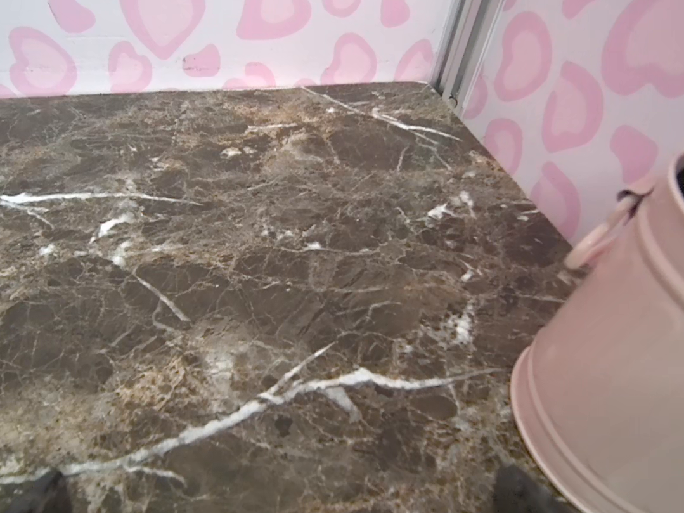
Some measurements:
Query: Determine if the pink pen cup seen at (663, 395) is positioned left of the end effector.
(1) No
(2) Yes
Result: (1)
Query: How far does the arm still need to advance before the fingertips are even with the pink pen cup seen at (663, 395)?
(1) 7.3 centimetres
(2) 3.7 centimetres
(3) 2.6 centimetres
(4) 5.2 centimetres
Result: (2)
